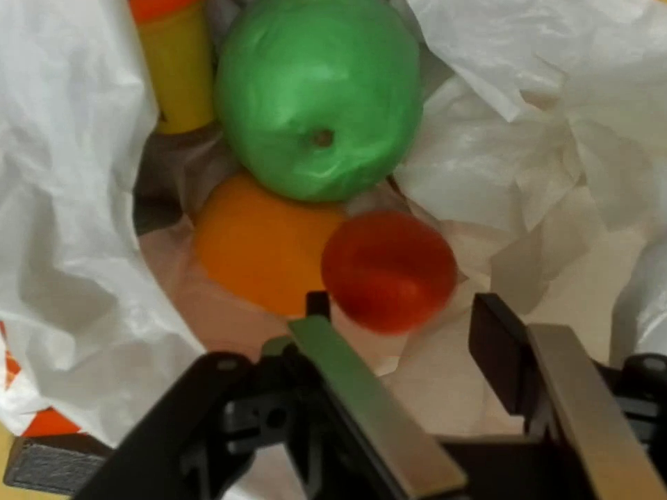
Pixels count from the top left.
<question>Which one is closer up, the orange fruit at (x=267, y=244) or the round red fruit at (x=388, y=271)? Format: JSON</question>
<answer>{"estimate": "round red fruit"}</answer>
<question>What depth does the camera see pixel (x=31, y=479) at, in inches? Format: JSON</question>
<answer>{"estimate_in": 13.1}</answer>
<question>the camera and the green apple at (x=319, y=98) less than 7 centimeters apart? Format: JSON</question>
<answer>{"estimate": false}</answer>
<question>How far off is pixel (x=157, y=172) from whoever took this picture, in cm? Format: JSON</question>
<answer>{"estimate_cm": 23.5}</answer>
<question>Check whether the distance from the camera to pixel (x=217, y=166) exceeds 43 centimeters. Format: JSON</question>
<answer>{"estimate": false}</answer>
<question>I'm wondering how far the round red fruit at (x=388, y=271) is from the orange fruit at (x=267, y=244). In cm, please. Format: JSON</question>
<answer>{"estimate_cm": 6.7}</answer>
